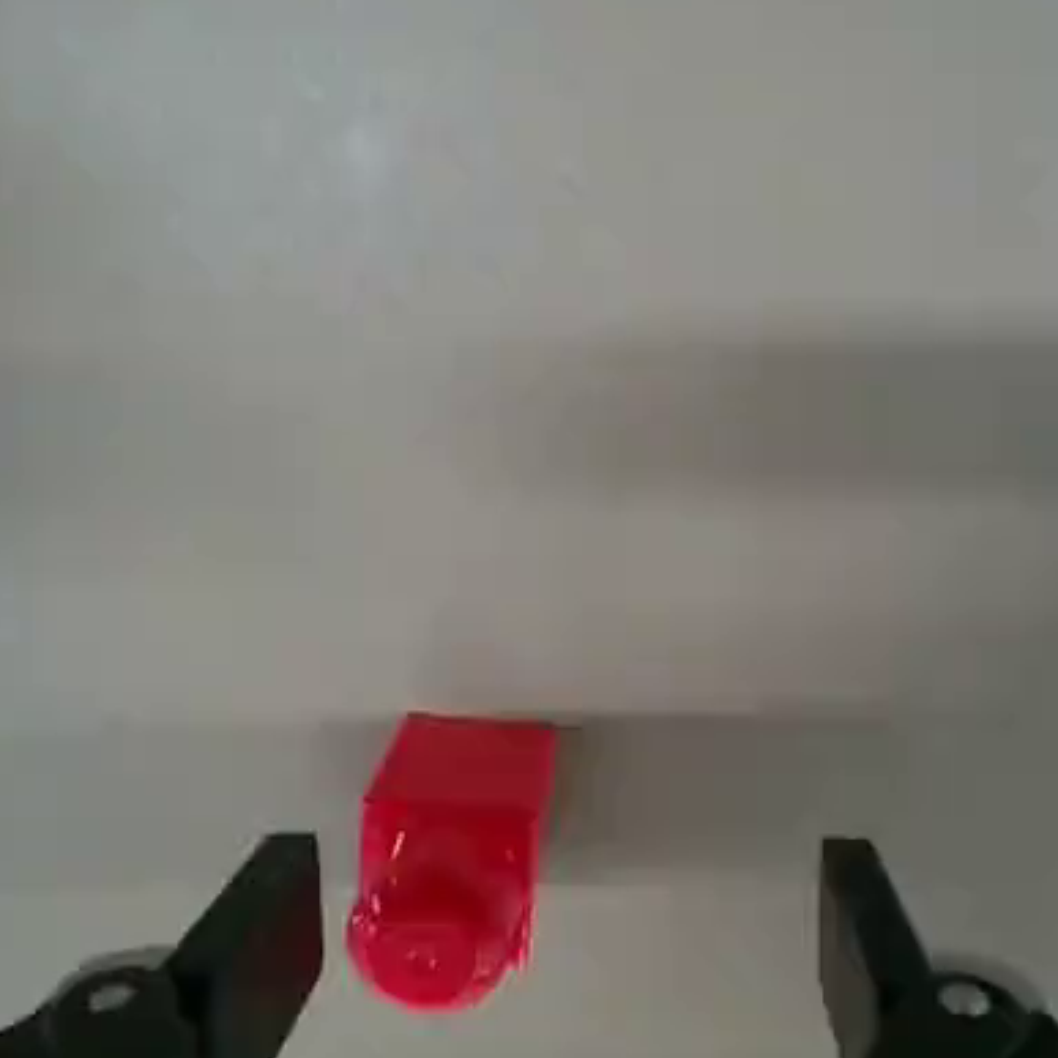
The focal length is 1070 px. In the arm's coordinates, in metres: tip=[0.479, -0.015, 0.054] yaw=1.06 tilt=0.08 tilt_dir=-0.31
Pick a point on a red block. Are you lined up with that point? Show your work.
Red block: at (452, 895)
Going straight down, the gripper lands at: (590, 718)
Error right in the image ≈ -0.021 m
Error up in the image ≈ -0.010 m
Image right, in the arm's axes = (cos(yaw), sin(yaw)) = (cos(1.06), sin(1.06)) = (0.489, 0.872)
Image up, in the arm's axes = (-sin(yaw), cos(yaw)) = (-0.872, 0.489)
Move = error right × image right + error up × image up = -0.021 × (0.489, 0.872) + (-0.010) × (-0.872, 0.489) = (-0.002, -0.023) m
New position = tip + move = (0.479, -0.015) + (-0.002, -0.023) = (0.477, -0.038) m
Length of the move = √((-0.002)² + (-0.023)²) = 0.023 m
Lined up (within 0.02 m)? 0.023 ≥ 0.02, so no
